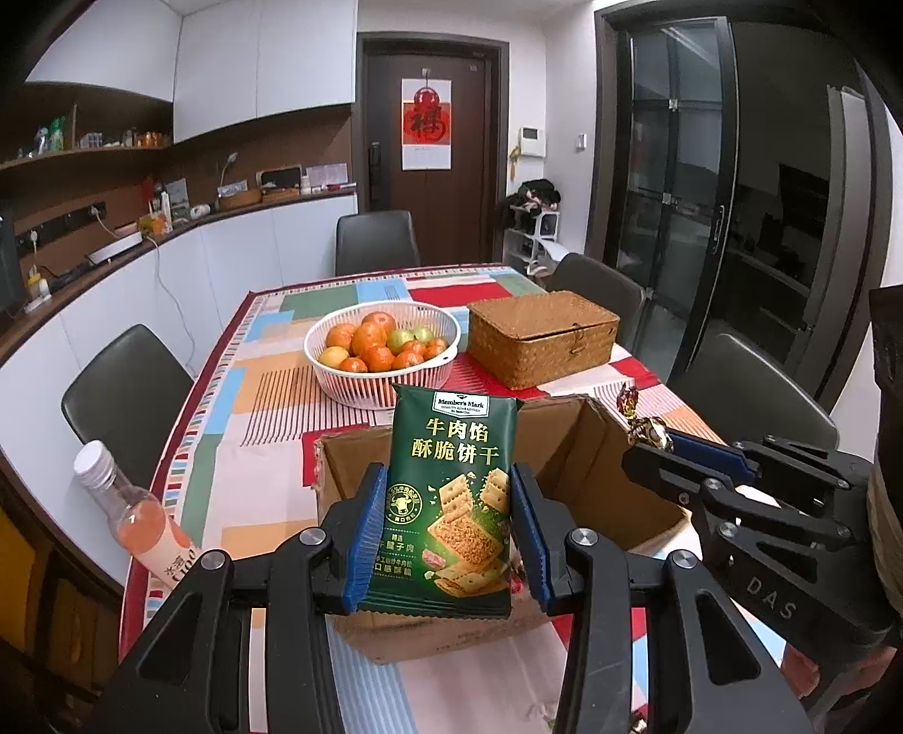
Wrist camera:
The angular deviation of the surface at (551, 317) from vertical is 88°.
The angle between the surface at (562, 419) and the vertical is 0°.
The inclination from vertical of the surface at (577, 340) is 4°.
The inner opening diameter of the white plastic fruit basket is 252 millimeters.
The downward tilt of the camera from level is 33°.
